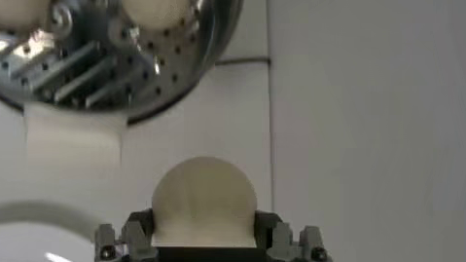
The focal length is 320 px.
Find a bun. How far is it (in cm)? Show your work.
Position in the image: (205, 202)
Endpoints: (152, 202), (256, 202)
Size in pixels = 256 − 152 = 104 px
Physical size ≈ 7.6 cm
Depth = focal length × physical size / size in pixels = 320 × 7.6 / 104 = 23.4 cm
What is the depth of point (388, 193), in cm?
59.7
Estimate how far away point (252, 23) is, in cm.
56.3
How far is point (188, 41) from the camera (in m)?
0.365
